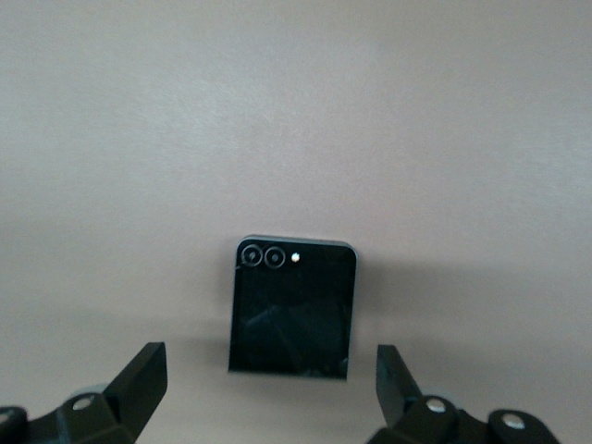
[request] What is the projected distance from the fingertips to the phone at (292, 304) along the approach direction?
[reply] Around 2.2 in
